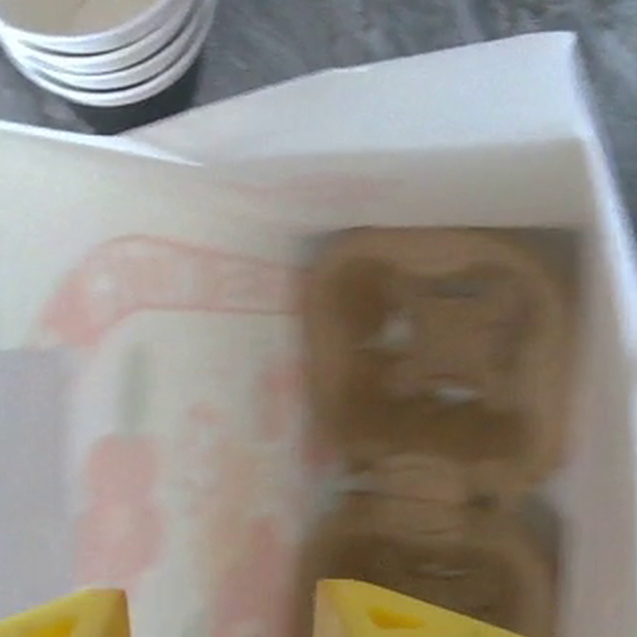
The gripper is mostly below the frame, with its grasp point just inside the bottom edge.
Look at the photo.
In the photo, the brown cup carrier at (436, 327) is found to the right of the gripper.
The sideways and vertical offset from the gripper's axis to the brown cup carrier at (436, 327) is 0.08 meters to the right and 0.05 meters down.
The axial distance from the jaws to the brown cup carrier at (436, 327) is 0.19 meters.
